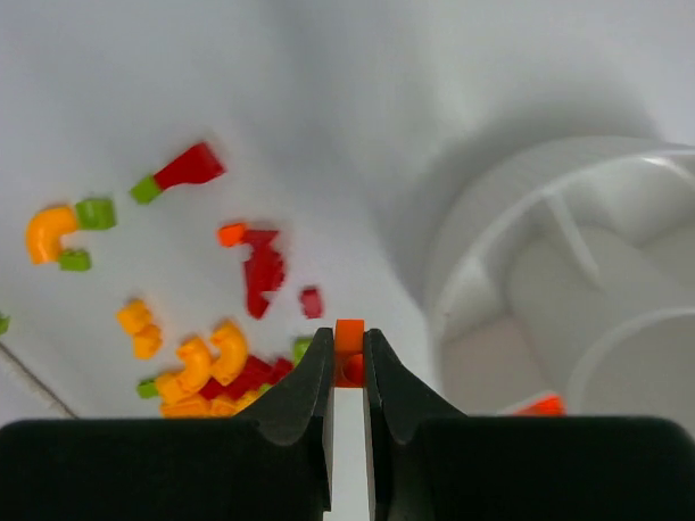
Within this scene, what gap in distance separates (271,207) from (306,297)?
0.06 meters

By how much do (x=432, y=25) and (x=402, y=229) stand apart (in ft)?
0.34

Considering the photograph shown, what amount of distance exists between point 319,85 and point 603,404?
0.639 feet

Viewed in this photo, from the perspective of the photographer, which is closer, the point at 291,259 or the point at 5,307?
the point at 291,259

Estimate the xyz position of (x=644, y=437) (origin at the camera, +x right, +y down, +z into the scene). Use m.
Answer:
(0.022, 0.013, 0.032)

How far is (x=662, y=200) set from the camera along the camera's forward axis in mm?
208

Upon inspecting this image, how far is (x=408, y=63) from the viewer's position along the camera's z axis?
0.727 feet

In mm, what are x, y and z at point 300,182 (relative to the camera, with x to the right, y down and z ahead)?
(-26, -43, 248)

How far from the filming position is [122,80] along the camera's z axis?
239 mm

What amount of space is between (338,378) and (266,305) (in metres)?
0.14

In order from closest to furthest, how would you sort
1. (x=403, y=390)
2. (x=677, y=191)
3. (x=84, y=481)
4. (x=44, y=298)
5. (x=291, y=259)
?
(x=84, y=481) < (x=403, y=390) < (x=677, y=191) < (x=291, y=259) < (x=44, y=298)

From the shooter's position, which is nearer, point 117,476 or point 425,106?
point 117,476

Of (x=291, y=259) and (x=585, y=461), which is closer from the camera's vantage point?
(x=585, y=461)

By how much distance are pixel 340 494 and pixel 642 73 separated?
321 mm

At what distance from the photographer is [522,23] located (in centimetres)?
21.0

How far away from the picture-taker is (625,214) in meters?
0.21

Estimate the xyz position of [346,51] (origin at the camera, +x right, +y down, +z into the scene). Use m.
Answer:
(-0.001, -0.104, 0.223)

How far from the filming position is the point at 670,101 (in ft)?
0.70

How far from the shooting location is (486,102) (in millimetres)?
224

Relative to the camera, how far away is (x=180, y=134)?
9.70 inches

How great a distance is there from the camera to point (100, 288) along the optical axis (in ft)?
0.94

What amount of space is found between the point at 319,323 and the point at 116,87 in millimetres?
173

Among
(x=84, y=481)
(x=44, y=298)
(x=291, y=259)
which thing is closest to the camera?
(x=84, y=481)
